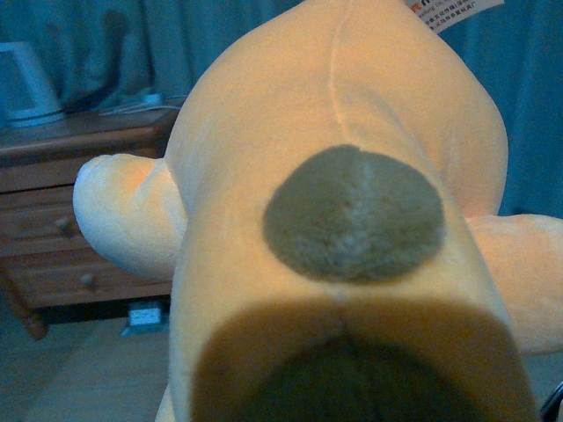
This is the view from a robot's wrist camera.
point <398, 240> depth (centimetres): 6.7
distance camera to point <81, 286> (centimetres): 88.0
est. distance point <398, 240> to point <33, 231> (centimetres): 95.7
